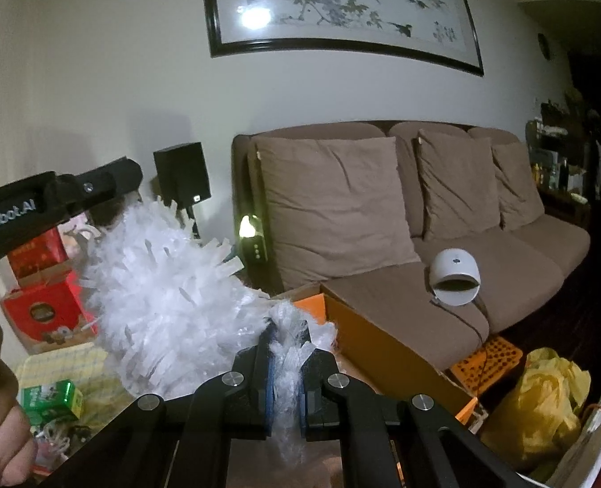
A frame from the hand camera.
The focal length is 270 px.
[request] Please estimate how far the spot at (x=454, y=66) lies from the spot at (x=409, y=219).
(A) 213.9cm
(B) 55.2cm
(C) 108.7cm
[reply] C
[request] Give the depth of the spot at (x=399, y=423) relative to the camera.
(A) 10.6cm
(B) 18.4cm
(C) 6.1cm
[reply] C
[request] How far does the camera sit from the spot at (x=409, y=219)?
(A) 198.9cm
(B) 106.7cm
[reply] B
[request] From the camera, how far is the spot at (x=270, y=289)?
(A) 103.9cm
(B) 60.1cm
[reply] B
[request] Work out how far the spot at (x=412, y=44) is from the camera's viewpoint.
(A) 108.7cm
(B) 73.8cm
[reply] A
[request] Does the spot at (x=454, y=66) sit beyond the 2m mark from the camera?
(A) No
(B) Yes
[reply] A
